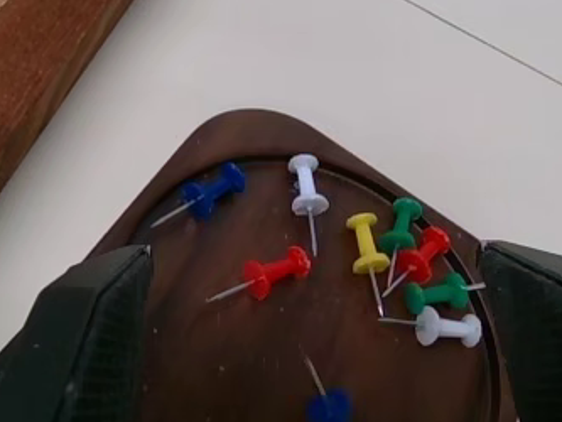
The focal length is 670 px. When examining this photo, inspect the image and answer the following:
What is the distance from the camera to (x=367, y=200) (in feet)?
0.52

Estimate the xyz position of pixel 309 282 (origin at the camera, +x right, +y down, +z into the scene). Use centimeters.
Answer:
(0.6, 1.6, 14.4)

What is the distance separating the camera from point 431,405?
0.14 metres

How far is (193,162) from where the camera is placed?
144 millimetres

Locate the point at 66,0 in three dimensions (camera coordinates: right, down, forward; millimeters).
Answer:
(-49, -48, 148)

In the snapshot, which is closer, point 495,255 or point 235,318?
point 495,255

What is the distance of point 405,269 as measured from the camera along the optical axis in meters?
0.15

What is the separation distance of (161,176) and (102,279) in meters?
0.06

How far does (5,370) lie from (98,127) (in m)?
0.09

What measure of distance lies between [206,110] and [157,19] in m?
0.03

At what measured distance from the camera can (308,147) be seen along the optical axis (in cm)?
15.8

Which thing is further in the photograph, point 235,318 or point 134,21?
point 134,21

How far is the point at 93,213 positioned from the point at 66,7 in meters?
0.05

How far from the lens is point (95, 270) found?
0.303 ft

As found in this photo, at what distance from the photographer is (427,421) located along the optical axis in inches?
5.43

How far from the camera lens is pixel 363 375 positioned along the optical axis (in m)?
0.14
